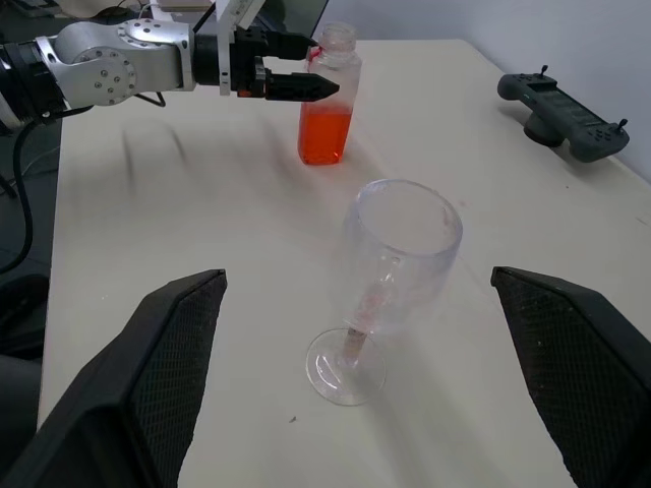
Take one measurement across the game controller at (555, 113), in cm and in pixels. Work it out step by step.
True size ≈ 20.5 cm
Edge pixels: (501, 77), (614, 152)
Apparent size = √((614 − 501)² + (152 − 77)²) = 136 px
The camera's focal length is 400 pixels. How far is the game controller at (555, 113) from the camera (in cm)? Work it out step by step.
Depth = focal length × true size ÷ apparent size = 400 × 20.5 ÷ 136 = 60.3 cm
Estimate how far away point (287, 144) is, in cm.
52.2
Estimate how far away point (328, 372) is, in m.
0.322
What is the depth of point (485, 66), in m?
0.791
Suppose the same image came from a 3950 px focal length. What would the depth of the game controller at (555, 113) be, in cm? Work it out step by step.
Depth = focal length × true size ÷ apparent size = 3950 × 20.5 ÷ 136 = 595.4 cm
